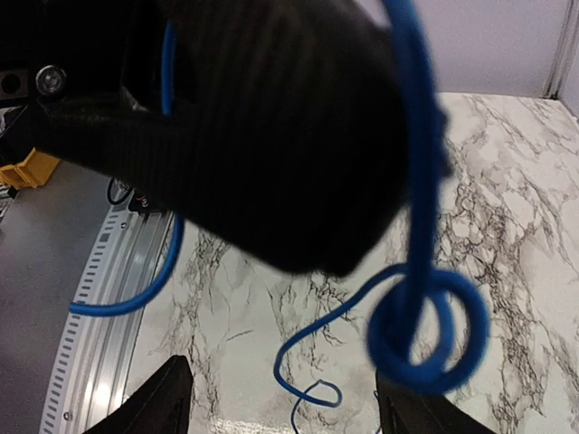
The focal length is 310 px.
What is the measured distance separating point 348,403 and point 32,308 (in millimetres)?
458

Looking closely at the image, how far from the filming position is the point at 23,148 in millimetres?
484

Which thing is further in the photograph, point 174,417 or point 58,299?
point 58,299

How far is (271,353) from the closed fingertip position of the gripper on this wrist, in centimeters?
20.2

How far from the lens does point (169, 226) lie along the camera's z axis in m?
0.401

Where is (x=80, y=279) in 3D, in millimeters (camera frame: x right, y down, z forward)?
(-288, 92, 374)

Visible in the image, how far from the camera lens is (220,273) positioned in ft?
1.122

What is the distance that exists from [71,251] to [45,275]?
0.207ft

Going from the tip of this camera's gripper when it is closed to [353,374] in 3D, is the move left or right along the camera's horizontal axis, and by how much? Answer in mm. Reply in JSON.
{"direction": "right", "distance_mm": 63}

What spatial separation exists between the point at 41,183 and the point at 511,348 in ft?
2.718

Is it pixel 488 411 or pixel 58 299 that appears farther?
pixel 58 299

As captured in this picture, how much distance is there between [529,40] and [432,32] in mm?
217

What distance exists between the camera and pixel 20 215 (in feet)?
1.652

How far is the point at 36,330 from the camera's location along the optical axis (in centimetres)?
33.3

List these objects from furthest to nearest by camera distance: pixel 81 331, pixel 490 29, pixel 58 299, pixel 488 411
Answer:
pixel 490 29 → pixel 58 299 → pixel 81 331 → pixel 488 411

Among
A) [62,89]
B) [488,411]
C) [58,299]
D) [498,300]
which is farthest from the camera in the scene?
[58,299]

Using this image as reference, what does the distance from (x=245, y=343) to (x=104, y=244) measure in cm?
26.5

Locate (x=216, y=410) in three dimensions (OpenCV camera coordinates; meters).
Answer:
(-0.061, 0.183, 0.250)

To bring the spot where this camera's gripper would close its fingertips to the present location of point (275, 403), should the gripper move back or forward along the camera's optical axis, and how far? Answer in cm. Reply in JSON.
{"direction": "forward", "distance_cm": 15.4}

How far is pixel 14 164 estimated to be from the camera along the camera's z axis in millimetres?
480

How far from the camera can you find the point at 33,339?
32.4 centimetres

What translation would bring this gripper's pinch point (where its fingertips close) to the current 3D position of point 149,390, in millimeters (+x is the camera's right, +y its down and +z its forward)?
(-36, -5, -24)

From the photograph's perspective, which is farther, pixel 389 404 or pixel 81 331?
pixel 81 331

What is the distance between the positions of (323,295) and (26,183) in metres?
0.679

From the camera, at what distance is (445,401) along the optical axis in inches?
2.39

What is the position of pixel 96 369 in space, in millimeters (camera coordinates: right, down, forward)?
(-217, 180, 290)

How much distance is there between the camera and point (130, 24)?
0.047 metres
